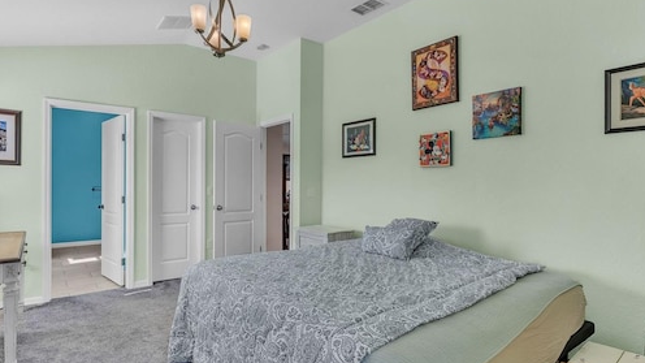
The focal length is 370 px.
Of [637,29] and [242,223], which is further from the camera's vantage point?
[242,223]

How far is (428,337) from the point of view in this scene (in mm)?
1440

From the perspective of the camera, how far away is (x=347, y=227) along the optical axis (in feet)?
13.6

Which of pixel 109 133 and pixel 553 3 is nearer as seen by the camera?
pixel 553 3

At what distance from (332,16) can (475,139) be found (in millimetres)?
1852

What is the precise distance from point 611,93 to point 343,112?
2.36 m

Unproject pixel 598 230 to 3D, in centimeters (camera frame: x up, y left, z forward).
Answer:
(-31, -174, 255)

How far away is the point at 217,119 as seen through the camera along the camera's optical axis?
4.66 m

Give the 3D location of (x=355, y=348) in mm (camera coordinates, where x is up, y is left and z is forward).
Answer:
(-584, -110, 1329)

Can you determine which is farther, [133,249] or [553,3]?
[133,249]

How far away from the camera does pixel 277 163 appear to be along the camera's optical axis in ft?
18.4

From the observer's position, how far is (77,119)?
6.16 meters

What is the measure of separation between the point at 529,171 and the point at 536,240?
49 cm

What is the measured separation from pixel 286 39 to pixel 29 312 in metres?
3.83

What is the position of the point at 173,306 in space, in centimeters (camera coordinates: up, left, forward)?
(-122, 147, 354)

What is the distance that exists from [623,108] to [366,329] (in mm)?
2191

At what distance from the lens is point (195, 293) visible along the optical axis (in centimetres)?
228

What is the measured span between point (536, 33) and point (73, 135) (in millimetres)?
6812

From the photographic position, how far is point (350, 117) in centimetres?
415

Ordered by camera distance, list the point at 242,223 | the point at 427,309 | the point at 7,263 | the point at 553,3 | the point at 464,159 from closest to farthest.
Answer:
the point at 427,309
the point at 7,263
the point at 553,3
the point at 464,159
the point at 242,223

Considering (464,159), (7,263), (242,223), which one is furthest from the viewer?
(242,223)

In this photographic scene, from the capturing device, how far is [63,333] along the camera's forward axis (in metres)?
2.82

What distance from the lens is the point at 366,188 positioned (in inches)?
156
